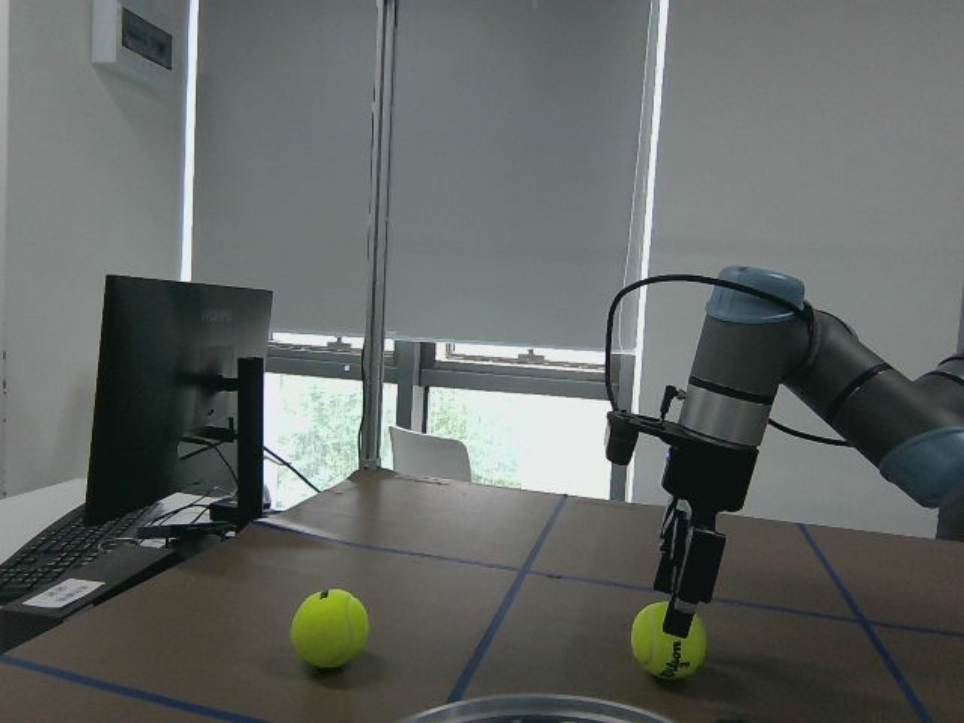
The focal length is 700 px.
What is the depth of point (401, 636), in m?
0.702
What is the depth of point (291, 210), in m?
2.611
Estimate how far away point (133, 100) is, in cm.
233.6
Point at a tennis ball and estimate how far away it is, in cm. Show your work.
Location: (329, 624)
Opposite edges: (291, 628), (368, 628)
Apparent span = 368 - 291 = 77 px
Real span ≈ 6.8 cm
Distance = focal length × real span / apparent span = 700 × 6.8 / 77 = 61.8 cm
